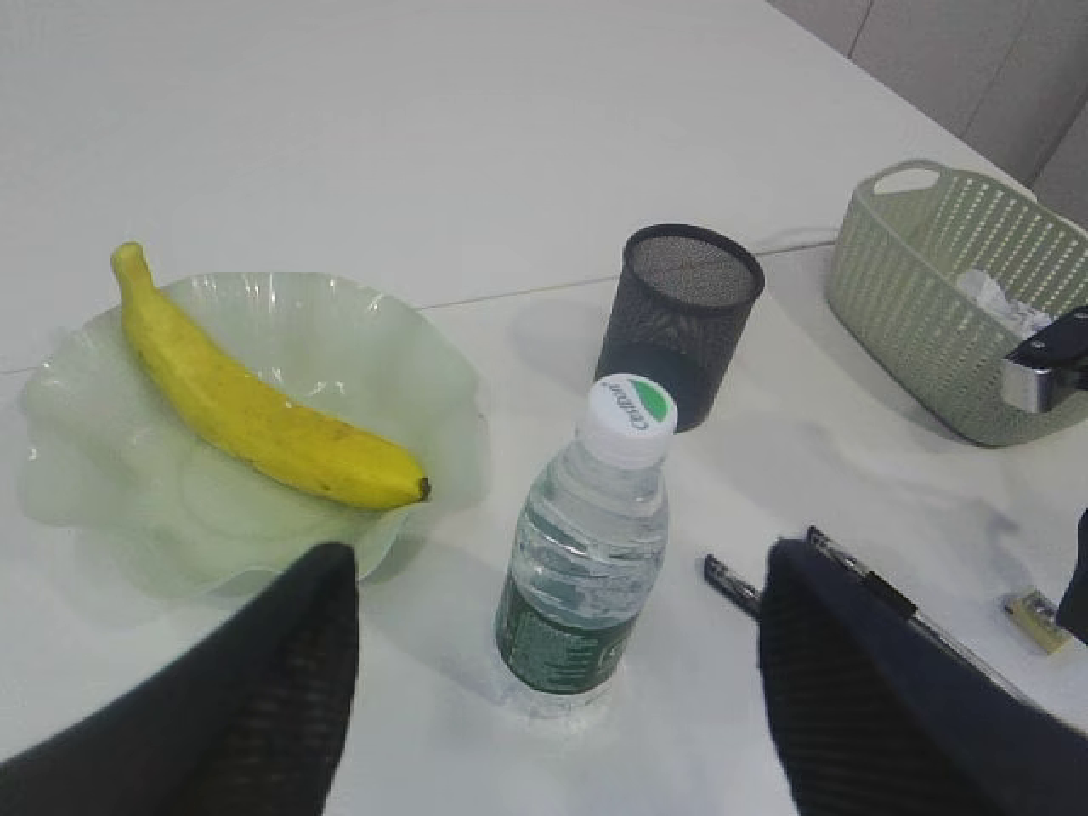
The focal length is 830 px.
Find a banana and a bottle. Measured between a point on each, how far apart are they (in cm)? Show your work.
Banana: at (300, 446), depth ≈ 42.3 cm
Bottle: at (590, 536), depth ≈ 29.9 cm
Difference in the image plane ≈ 14.2 cm
Depth difference = 42.3 - 29.9 = 12.4 cm
Total distance = √(difference in the image plane² + depth difference²) = √(14.2² + 12.4²) = 18.9 cm
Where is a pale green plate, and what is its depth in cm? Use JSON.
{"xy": [114, 468], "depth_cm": 42.0}
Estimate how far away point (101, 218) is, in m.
0.59
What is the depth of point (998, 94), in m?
1.63
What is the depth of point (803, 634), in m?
0.10
